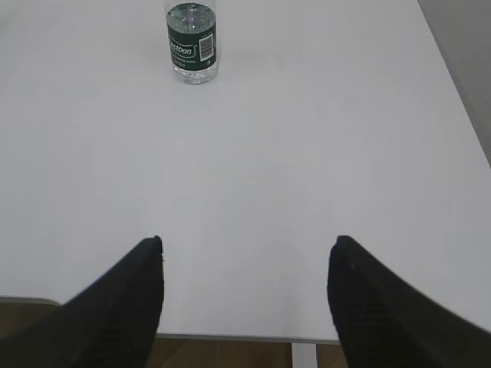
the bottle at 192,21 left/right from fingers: left by 0.050 meters
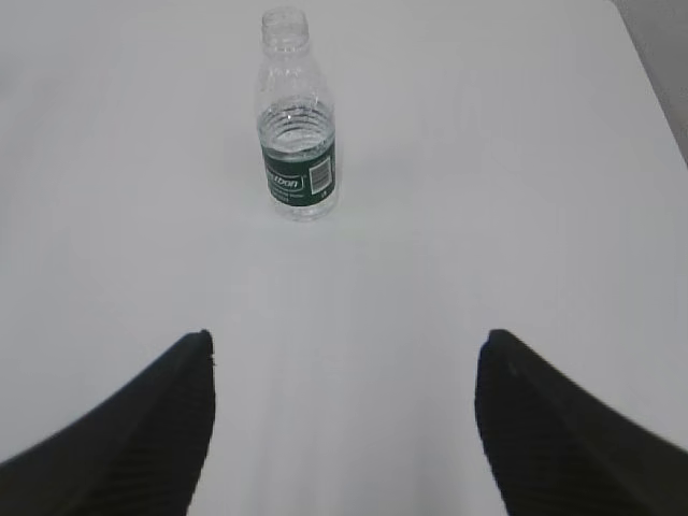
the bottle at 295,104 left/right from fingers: left by 0.027 meters
